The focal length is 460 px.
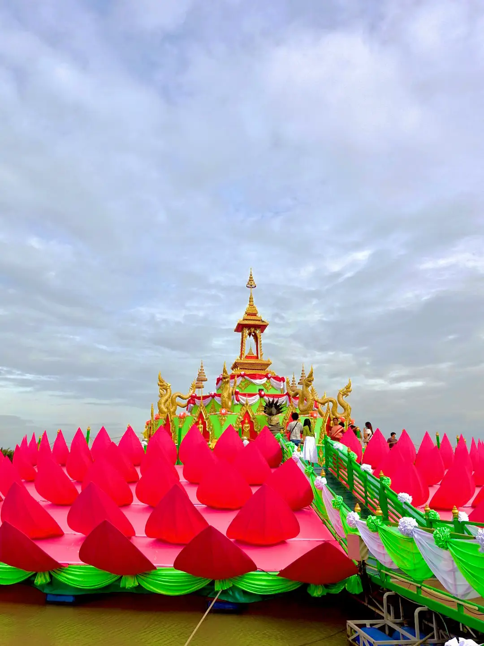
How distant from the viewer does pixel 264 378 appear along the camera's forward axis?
19.9 metres

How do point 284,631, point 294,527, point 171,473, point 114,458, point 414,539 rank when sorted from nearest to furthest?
point 414,539, point 284,631, point 294,527, point 171,473, point 114,458

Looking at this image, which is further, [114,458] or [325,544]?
[114,458]

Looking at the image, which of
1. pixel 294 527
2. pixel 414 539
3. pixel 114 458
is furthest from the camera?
pixel 114 458

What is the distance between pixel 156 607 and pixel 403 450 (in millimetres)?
9988

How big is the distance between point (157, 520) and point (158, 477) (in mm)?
1963

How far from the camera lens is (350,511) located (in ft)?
31.8

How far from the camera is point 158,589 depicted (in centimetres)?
846

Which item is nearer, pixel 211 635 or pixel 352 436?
pixel 211 635

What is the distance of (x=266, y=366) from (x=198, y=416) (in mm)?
5896

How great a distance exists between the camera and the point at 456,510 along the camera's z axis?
7387 mm

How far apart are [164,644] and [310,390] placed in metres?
11.8

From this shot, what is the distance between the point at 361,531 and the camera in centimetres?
790

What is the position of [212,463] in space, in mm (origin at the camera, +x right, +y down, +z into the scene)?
(-811, 3837, 12578)

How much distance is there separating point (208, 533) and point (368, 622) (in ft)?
9.67

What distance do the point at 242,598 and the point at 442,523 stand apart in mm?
3783

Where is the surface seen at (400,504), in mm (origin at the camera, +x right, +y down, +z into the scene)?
(2864, 3276, 8328)

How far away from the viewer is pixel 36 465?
16141 mm

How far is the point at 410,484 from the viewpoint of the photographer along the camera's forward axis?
11625 mm

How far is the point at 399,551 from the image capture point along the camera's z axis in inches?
272

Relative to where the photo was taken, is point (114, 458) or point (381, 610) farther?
point (114, 458)

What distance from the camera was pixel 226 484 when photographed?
37.1 feet

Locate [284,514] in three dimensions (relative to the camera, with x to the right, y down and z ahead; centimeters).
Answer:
(86, 387, 932)
